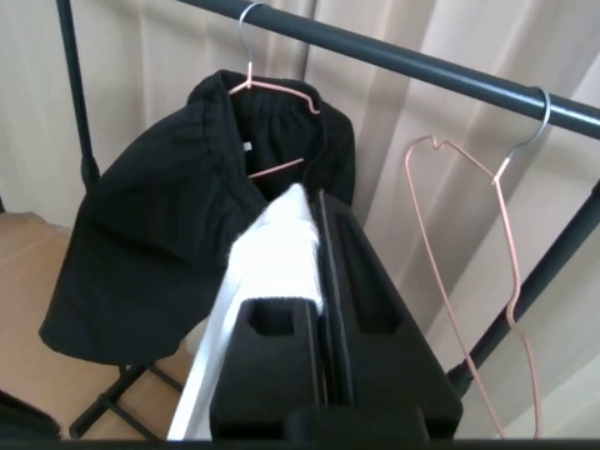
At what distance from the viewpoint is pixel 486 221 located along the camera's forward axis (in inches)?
27.57

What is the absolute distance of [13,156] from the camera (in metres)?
1.566

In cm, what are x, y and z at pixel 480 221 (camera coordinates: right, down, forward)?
(30.7, -0.5, 71.2)

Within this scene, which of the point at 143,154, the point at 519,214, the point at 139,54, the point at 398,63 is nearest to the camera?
the point at 398,63

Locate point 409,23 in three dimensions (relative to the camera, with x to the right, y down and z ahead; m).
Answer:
(0.161, -0.300, 0.613)

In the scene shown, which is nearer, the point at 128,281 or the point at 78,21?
the point at 128,281

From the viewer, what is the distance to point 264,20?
454mm

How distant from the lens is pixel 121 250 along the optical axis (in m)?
0.562

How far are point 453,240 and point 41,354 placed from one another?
53.43 inches

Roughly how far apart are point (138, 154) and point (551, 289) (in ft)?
2.361

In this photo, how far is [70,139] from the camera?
4.202 ft

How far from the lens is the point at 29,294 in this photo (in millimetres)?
1504

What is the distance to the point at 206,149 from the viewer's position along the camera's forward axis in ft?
1.658

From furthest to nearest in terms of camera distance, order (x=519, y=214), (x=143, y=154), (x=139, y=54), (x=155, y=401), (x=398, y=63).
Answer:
1. (x=155, y=401)
2. (x=139, y=54)
3. (x=519, y=214)
4. (x=143, y=154)
5. (x=398, y=63)

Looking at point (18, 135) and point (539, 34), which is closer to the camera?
point (539, 34)

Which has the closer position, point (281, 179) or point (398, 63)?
point (398, 63)

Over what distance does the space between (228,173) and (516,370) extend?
0.726 m

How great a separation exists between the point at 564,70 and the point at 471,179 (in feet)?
0.674

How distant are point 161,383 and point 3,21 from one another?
4.011ft

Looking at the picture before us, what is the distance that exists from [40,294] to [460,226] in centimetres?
152.4

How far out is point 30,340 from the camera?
1.357m

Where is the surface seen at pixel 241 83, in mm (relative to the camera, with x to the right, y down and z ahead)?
(-75, -182, 519)

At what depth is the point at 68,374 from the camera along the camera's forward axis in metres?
1.301
